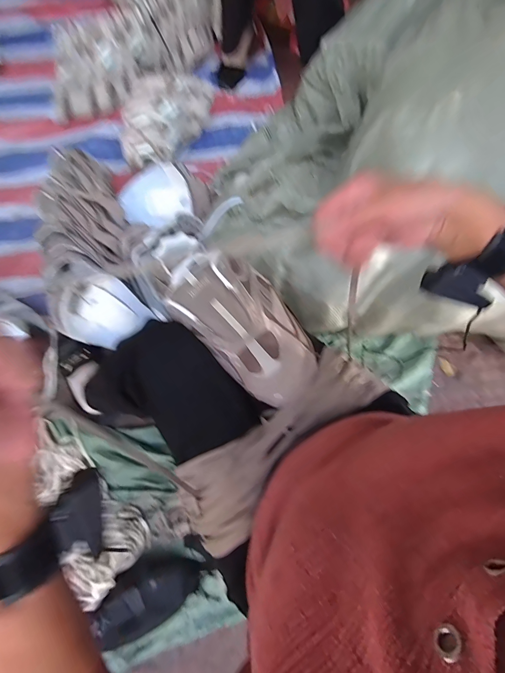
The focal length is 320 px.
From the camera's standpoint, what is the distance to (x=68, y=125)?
37.38 inches

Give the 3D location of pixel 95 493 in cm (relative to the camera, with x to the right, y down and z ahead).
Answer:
(-13.1, 13.0, 26.8)

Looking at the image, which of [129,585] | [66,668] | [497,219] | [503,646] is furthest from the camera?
[129,585]

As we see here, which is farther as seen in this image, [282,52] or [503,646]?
[282,52]

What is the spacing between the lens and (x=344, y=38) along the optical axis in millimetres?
819

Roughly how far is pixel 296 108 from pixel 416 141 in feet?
1.54

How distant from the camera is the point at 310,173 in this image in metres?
0.78

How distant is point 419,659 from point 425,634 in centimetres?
1.1

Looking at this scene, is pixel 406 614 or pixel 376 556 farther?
pixel 376 556

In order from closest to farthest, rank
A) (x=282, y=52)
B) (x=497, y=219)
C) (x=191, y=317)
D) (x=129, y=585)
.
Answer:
(x=497, y=219), (x=191, y=317), (x=129, y=585), (x=282, y=52)

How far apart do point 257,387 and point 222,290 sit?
0.475ft

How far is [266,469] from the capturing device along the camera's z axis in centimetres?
41.3

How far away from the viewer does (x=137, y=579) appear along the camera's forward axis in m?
0.65

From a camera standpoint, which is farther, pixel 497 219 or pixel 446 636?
pixel 497 219

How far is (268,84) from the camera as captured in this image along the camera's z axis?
40.09 inches

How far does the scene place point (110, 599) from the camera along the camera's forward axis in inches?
25.68

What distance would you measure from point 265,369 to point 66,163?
0.74 m

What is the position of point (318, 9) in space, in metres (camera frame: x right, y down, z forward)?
(0.159, -0.792, 0.779)

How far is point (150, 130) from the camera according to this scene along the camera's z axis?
0.83 m

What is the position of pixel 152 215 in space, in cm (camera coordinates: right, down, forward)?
(-28.5, -34.6, 92.0)

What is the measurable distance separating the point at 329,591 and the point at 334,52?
43.63 inches

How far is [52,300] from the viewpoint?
776 mm

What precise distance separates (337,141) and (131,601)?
3.861ft
